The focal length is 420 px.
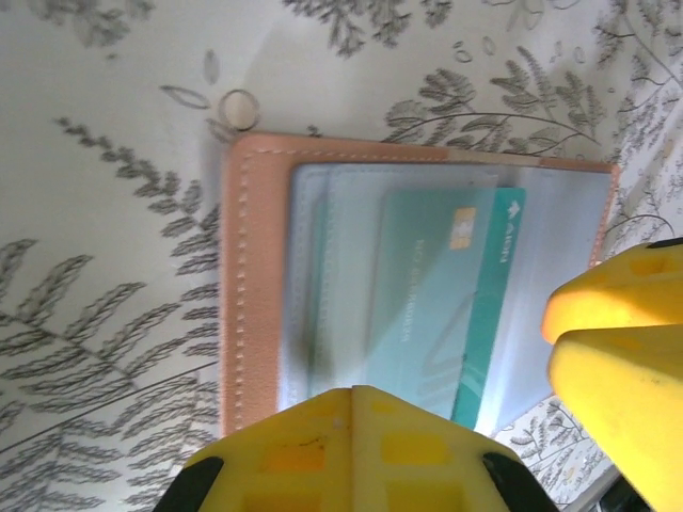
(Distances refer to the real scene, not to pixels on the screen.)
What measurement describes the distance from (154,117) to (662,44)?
19.8 cm

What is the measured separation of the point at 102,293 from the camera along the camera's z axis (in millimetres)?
72

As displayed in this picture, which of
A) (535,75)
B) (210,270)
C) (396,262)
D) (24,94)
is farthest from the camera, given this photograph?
(535,75)

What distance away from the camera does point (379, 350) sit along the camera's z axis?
0.109 m

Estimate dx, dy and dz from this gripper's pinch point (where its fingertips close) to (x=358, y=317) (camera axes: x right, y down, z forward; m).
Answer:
(0.001, -0.019, 0.008)

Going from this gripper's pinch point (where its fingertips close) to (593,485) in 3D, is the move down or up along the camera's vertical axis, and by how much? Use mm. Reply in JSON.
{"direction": "down", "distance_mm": 142}

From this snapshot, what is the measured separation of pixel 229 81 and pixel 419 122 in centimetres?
4.9

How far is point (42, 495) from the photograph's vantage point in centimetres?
7.6

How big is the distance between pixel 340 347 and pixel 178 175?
0.178 feet

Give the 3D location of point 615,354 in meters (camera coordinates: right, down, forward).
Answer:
(0.055, 0.020, 0.084)

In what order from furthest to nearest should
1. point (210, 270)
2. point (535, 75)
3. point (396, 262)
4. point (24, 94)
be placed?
point (535, 75) → point (396, 262) → point (210, 270) → point (24, 94)

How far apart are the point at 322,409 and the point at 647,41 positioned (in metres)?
0.183

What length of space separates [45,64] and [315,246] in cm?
5.4

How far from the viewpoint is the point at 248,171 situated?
79mm

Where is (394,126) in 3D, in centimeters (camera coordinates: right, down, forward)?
(1.2, -3.1, 9.9)

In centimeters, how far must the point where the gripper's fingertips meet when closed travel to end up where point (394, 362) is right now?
2.4

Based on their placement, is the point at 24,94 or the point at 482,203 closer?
the point at 24,94

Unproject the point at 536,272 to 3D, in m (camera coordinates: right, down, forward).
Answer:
(0.070, 0.006, 0.152)

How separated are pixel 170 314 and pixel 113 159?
30 millimetres

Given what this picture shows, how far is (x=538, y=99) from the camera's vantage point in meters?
0.129

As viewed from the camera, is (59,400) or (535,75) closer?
(59,400)

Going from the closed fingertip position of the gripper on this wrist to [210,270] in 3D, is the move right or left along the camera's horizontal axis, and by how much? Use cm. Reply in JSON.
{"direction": "left", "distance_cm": 2.8}

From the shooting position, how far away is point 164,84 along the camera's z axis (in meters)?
0.068

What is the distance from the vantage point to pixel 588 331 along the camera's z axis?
0.306 ft

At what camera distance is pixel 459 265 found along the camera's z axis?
119 mm

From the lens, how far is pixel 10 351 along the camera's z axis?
2.60 inches
